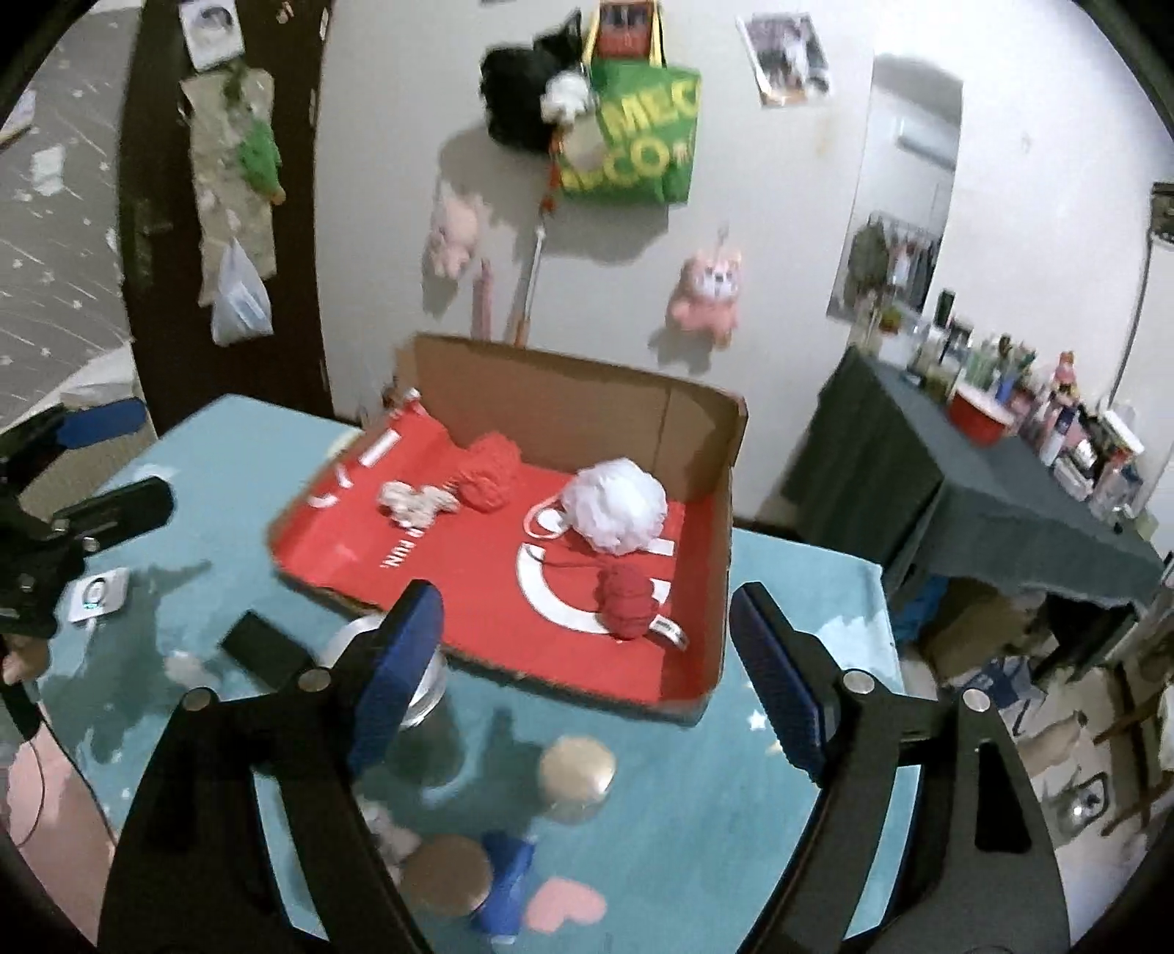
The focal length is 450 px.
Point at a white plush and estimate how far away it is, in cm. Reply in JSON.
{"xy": [617, 505], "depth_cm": 39.0}
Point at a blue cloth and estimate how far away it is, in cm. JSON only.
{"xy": [690, 842], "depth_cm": 20.9}
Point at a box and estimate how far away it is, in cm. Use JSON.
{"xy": [572, 415], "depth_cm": 46.4}
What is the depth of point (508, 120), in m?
0.859
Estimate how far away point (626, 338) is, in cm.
128.2
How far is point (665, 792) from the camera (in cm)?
24.1
